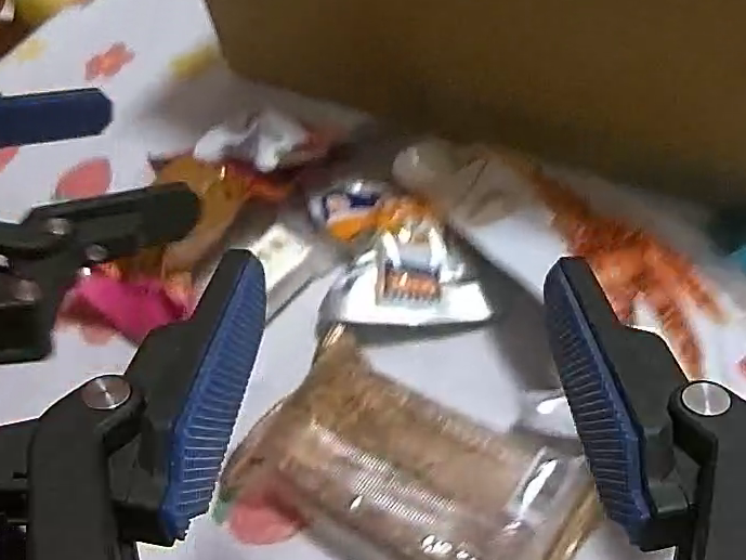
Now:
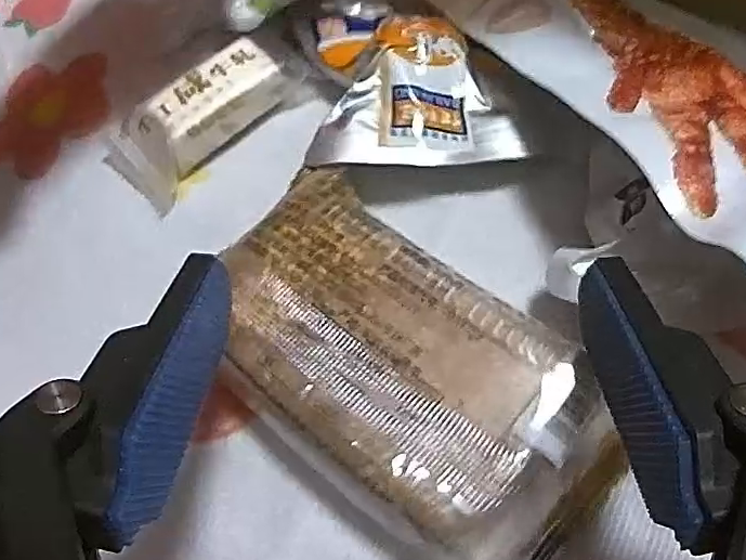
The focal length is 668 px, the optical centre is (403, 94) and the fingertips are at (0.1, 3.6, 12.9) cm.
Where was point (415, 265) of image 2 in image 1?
[420, 407]
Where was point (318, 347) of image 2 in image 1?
[359, 472]
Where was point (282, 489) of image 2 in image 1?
out of view
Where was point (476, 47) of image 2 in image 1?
[452, 230]
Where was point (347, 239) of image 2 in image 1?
[367, 394]
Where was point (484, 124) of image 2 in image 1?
[455, 289]
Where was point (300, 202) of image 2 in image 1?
[329, 367]
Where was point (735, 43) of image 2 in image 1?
[663, 220]
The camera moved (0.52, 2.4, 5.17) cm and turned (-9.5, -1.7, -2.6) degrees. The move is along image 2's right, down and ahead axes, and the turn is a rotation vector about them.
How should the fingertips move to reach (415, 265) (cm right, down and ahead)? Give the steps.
Match in image 1: (420, 407)
Lens distortion: too large to triangulate
Estimated depth: about 12.8 cm
Right of the camera = (x - centre x) * depth / focal length = (415 - 403) * 12.8 / 668 = 0.2 cm
Down from the camera = (y - centre y) * depth / focal length = (265 - 94) * 12.8 / 668 = 3.3 cm
From the fingertips = (right, down, depth) - fingertips = (0.2, 3.3, 12.8) - (0.1, 3.6, 12.9) = (0.1, -0.3, -0.1) cm
Is that point where the fingertips would close? yes
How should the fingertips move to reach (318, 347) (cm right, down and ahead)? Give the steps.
Match in image 1: (359, 472)
Lens distortion: too large to triangulate
Estimated depth: about 11.9 cm
Right of the camera: about -1.6 cm
Down from the camera: about 4.8 cm
From the fingertips = (right, down, depth) - fingertips = (-1.6, 4.8, 11.9) - (0.1, 3.6, 12.9) = (-1.7, 1.2, -1.0) cm
Is that point where the fingertips would close? yes
